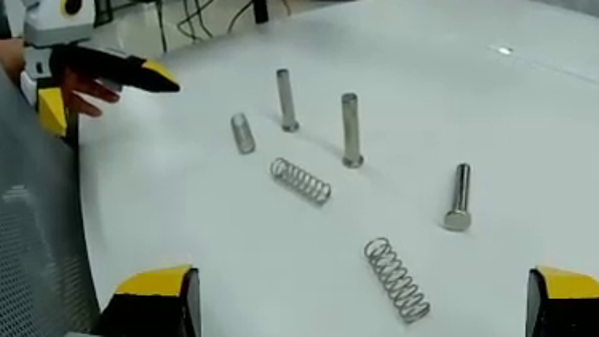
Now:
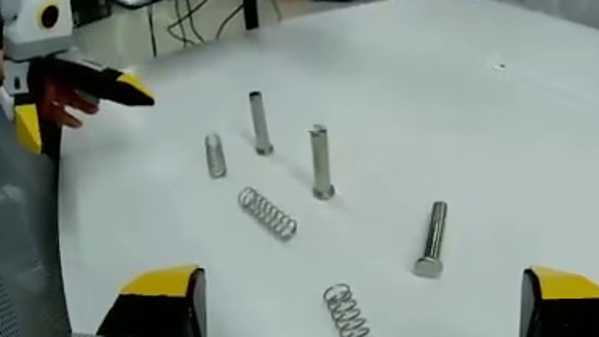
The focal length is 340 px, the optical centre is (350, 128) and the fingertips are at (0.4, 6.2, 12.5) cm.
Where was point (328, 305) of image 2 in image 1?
[369, 261]
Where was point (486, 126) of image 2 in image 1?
[498, 102]
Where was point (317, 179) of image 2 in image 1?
[347, 148]
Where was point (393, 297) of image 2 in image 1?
[427, 250]
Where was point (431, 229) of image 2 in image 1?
[458, 187]
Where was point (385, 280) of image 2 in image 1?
[419, 234]
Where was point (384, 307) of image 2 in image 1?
[418, 262]
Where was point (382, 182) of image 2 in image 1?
[407, 150]
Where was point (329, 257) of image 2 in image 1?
[364, 219]
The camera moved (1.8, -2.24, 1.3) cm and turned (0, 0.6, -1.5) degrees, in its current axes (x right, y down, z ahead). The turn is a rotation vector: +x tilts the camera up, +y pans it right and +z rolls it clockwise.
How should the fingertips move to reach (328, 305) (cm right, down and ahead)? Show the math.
Same point in image 1: (369, 261)
Lens distortion: too large to triangulate
Estimated depth ≈ 17.0 cm
Right of the camera ≈ -1.2 cm
Down from the camera ≈ 9.9 cm
Offset = (right, down, depth) - fingertips = (-1.2, 9.9, 17.0) - (0.4, 6.2, 12.5) = (-1.6, 3.7, 4.5) cm
Is that point where the fingertips would close? no
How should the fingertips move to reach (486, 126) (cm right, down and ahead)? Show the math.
Same point in image 1: (498, 102)
Lens distortion: too large to triangulate
Estimated depth ≈ 33.0 cm
Right of the camera ≈ 14.0 cm
Down from the camera ≈ -0.1 cm
Offset = (right, down, depth) - fingertips = (14.0, -0.1, 33.0) - (0.4, 6.2, 12.5) = (13.6, -6.3, 20.5) cm
Is that point where the fingertips would close? no
